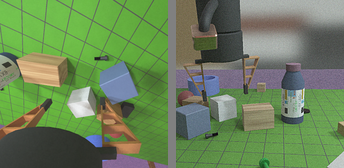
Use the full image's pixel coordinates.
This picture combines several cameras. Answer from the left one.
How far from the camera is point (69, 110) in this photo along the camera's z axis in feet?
0.85

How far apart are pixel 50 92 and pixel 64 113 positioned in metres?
0.07

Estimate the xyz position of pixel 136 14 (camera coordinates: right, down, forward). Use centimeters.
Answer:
(7.3, -9.7, 12.3)

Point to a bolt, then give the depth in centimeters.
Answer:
[101,58], 15.9 centimeters

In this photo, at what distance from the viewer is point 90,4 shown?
13.1 cm

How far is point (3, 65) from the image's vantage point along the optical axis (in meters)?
0.17

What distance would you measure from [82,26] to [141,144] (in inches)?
16.44

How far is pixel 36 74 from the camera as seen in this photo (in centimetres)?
15.9

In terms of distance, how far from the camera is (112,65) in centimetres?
16.9

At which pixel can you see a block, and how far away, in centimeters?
(82, 102), 17.5 centimeters

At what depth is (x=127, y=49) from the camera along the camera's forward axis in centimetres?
14.9

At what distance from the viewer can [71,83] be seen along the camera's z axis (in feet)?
0.68

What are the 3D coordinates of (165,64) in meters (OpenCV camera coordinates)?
(0.148, -0.035, 0.148)

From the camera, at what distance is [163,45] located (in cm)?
13.4
